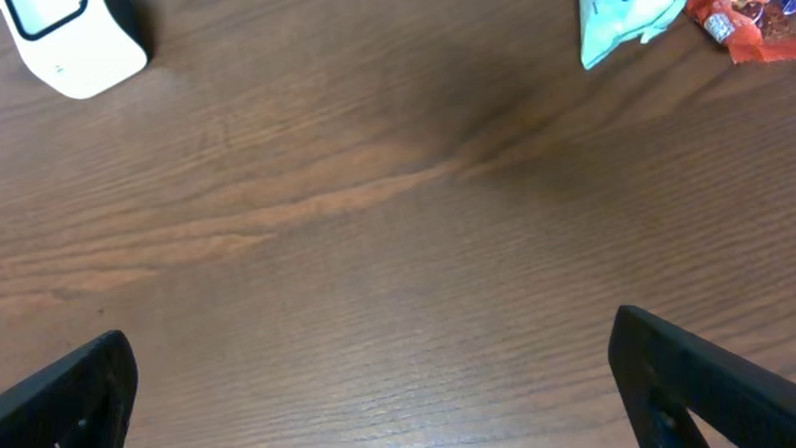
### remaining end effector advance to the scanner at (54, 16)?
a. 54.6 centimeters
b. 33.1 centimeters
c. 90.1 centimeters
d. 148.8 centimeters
b.

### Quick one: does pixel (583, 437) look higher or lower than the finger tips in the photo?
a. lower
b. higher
a.

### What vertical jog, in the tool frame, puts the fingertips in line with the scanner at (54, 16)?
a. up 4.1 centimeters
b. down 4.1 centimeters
a.

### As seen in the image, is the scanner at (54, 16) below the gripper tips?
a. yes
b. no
b.

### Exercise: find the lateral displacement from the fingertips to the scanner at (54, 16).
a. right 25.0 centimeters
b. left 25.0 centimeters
b.

